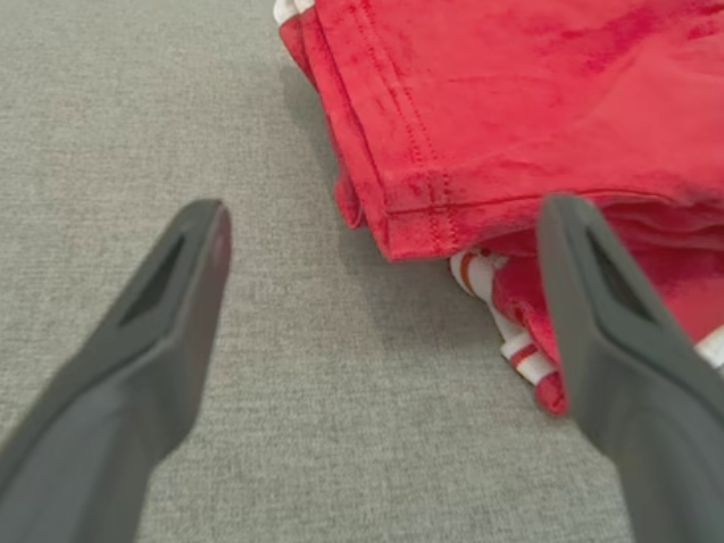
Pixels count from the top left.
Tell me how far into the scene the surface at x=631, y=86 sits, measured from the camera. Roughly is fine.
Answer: 24 cm
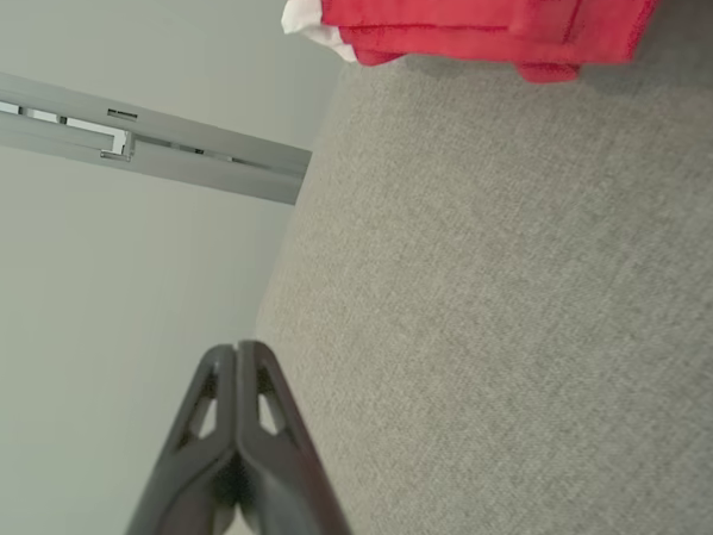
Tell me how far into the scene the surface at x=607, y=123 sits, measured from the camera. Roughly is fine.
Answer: 18 cm
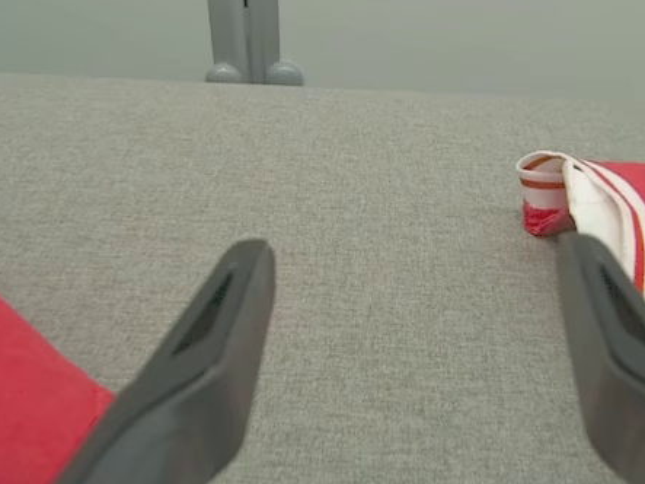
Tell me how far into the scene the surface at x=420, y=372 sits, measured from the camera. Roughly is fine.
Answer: 25 cm
